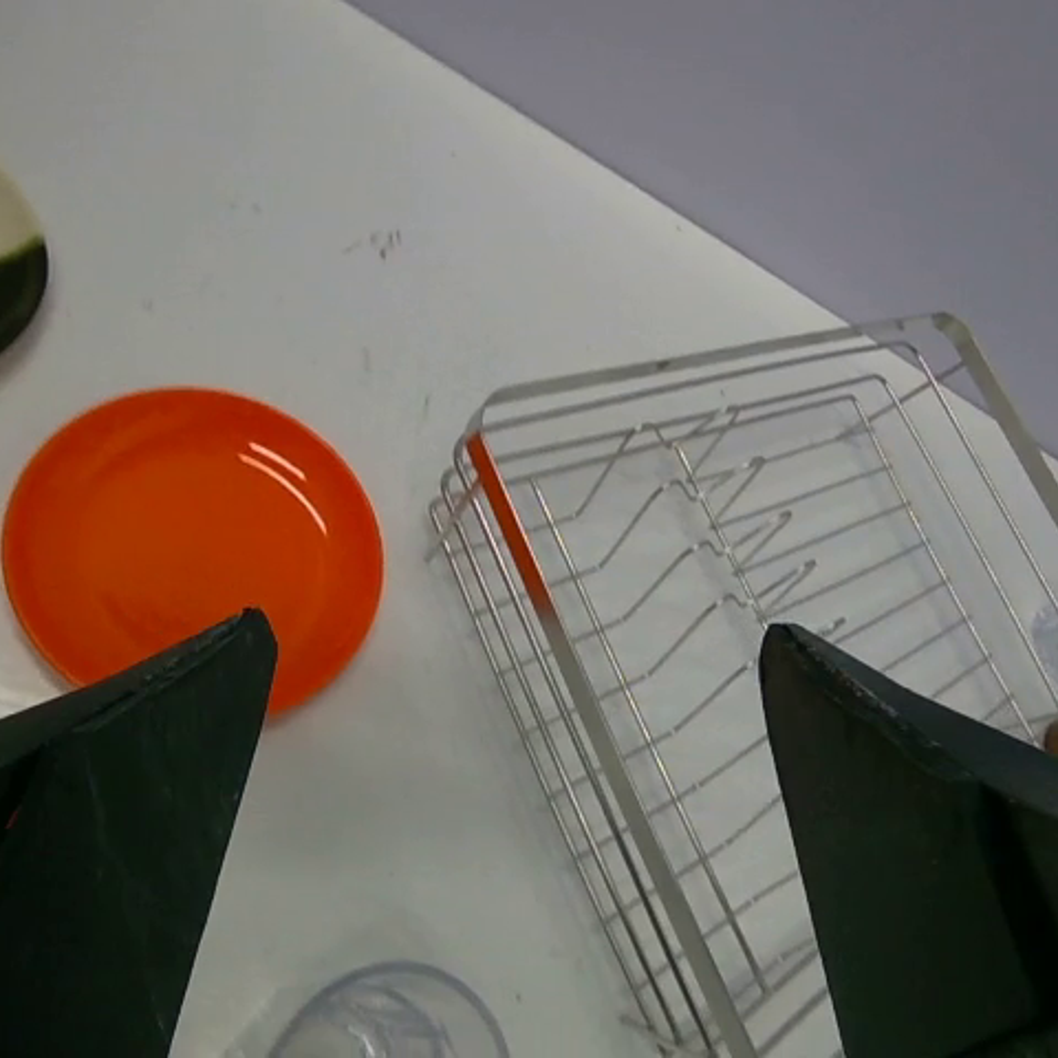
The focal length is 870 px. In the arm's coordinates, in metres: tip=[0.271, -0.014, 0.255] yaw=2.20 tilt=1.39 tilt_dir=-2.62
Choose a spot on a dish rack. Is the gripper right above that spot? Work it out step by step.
Dish rack: at (635, 516)
Spot straight below the gripper: (221, 825)
Error right in the picture ≈ 0.197 m
Error up in the picture ≈ 0.189 m
Picture right, in the arm's axes = (cos(yaw), sin(yaw)) = (cos(2.20), sin(2.20)) = (-0.589, 0.808)
Picture up, in the arm's axes = (-sin(yaw), cos(yaw)) = (-0.808, -0.589)
Move = error right × picture right + error up × picture up = 0.197 × (-0.589, 0.808) + 0.189 × (-0.808, -0.589) = (-0.269, 0.048) m
Target = tip + move = (0.271, -0.014) + (-0.269, 0.048) = (0.002, 0.034) m
Distance to move = √((-0.269)² + 0.048²) = 0.273 m
Lined up (within 0.02 m)? 0.273 ≥ 0.02, so no
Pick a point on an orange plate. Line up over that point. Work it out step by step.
Orange plate: at (177, 508)
Spot straight below the gripper: (221, 825)
Error right in the picture ≈ -0.044 m
Error up in the picture ≈ 0.127 m
Picture right, in the arm's axes = (cos(yaw), sin(yaw)) = (cos(2.20), sin(2.20)) = (-0.589, 0.808)
Picture up, in the arm's axes = (-sin(yaw), cos(yaw)) = (-0.808, -0.589)
Move = error right × picture right + error up × picture up = -0.044 × (-0.589, 0.808) + 0.127 × (-0.808, -0.589) = (-0.077, -0.110) m
Target = tip + move = (0.271, -0.014) + (-0.077, -0.110) = (0.194, -0.124) m
Distance to move = √((-0.077)² + (-0.110)²) = 0.134 m
Already lined up (within 0.02 m)? 0.134 ≥ 0.02, so no
